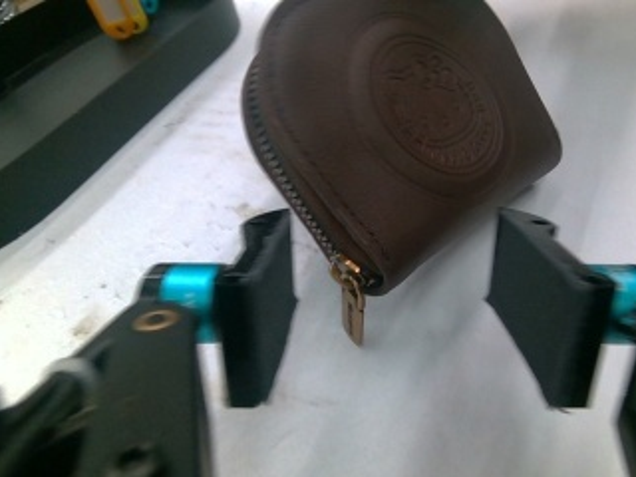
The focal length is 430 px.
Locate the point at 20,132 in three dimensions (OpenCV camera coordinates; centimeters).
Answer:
(-18.0, -6.5, 27.6)

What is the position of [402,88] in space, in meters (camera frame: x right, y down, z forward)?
(0.027, -0.047, 0.132)

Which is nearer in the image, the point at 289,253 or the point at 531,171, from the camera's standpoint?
the point at 289,253

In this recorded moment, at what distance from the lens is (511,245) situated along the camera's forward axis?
0.301ft

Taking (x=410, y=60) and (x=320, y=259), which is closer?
(x=410, y=60)

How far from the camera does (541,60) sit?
0.730 ft

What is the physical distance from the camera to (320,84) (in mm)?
124

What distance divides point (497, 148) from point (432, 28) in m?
0.04

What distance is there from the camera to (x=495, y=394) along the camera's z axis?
0.398 ft

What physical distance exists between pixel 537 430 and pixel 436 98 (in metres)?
0.10

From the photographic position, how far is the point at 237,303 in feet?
0.27

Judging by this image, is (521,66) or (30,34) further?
(30,34)

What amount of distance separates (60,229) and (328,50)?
0.16 metres

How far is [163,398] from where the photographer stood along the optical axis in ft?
0.18

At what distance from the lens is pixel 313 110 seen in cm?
12.2

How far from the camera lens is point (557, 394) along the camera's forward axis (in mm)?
76
